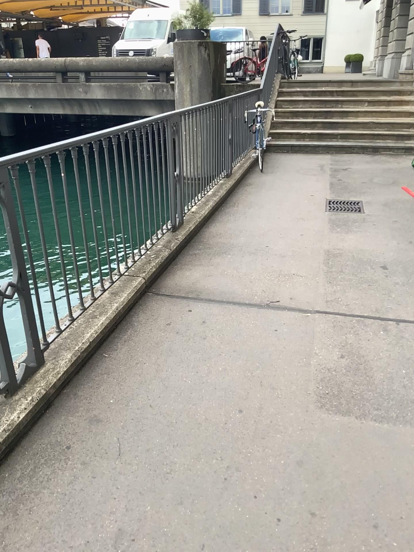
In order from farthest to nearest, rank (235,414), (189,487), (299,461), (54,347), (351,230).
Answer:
(351,230), (54,347), (235,414), (299,461), (189,487)

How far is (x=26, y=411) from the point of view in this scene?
2012 millimetres

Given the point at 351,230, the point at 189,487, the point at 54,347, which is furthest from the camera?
the point at 351,230

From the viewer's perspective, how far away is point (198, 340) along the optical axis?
2.71 metres

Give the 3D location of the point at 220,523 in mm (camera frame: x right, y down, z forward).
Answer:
(49, 899, 1621)

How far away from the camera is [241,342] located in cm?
269

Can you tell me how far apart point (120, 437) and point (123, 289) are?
46.2 inches

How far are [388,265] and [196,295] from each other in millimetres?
1620

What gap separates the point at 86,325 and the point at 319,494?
4.92ft

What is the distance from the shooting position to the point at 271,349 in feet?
8.61

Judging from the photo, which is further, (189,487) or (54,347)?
(54,347)

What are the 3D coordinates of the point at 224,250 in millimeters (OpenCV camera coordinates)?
(160, -175, 4047)

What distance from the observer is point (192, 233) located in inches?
178

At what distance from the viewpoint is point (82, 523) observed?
1.61 metres

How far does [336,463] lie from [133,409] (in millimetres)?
928

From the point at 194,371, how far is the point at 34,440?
0.84m

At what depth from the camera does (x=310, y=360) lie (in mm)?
2523

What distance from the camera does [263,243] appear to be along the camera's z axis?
4172mm

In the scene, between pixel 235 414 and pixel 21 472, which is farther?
pixel 235 414

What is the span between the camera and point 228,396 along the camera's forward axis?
7.35 ft

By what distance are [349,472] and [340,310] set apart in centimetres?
136

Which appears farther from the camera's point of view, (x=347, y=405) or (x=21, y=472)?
(x=347, y=405)

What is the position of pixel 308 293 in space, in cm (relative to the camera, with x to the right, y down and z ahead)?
(73, 17, 326)
